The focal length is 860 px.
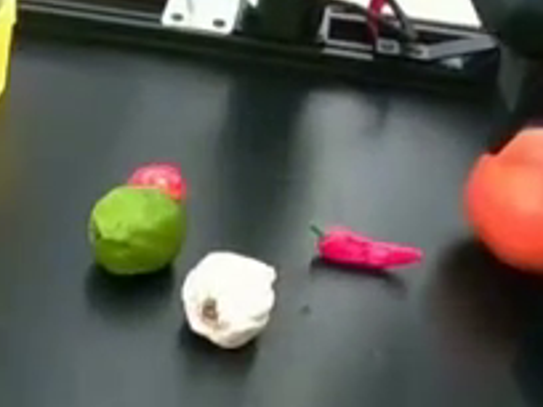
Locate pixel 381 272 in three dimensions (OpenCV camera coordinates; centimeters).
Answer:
(5.6, 3.8, 49.0)

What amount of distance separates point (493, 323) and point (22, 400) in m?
0.245

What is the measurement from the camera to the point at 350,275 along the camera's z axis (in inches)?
19.10

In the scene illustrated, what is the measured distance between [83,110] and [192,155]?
0.267ft

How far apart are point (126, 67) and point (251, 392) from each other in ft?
0.933

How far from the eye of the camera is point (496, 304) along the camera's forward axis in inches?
19.19

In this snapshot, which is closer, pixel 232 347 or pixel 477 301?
pixel 232 347

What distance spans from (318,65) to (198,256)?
0.212 metres

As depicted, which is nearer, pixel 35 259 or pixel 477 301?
pixel 35 259

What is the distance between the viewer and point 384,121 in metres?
0.605

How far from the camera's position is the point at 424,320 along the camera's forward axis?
0.468 m

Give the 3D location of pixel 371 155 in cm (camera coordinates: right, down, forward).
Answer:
(5.8, -2.8, 57.1)

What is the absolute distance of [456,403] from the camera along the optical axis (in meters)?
0.429

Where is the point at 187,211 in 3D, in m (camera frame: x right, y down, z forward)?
(-0.049, 0.005, 0.501)

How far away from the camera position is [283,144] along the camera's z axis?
0.566 metres

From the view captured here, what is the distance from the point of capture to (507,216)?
48.4cm

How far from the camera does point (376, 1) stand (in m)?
0.652

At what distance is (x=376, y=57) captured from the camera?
2.083 ft

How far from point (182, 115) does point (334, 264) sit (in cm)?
15.3

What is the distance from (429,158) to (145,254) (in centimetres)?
22.1
